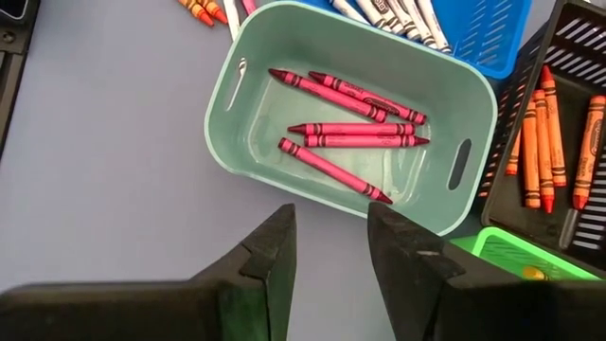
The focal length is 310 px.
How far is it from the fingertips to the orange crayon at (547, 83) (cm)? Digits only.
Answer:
22.6
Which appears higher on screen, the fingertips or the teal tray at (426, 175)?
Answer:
the teal tray at (426, 175)
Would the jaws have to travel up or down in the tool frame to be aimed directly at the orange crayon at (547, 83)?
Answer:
up
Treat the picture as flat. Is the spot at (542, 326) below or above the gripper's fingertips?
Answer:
below
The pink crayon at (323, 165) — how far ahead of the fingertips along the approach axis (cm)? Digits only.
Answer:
11.0
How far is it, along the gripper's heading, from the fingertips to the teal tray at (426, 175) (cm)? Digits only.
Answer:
11.0
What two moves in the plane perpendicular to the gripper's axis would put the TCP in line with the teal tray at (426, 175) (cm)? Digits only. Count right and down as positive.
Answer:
(7.7, 2.6)
